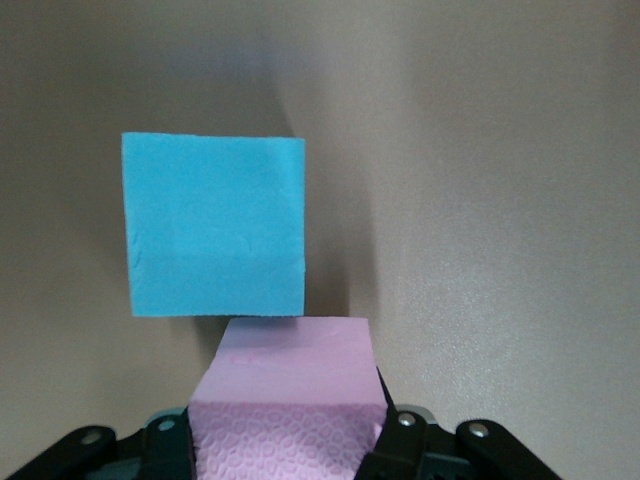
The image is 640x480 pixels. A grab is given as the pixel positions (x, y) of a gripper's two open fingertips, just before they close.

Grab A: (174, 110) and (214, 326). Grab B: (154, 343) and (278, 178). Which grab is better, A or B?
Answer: A

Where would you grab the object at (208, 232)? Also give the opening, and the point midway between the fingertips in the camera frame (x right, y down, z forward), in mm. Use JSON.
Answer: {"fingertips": [[214, 331], [236, 107]], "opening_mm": 90, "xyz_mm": [-38, -7, 153]}

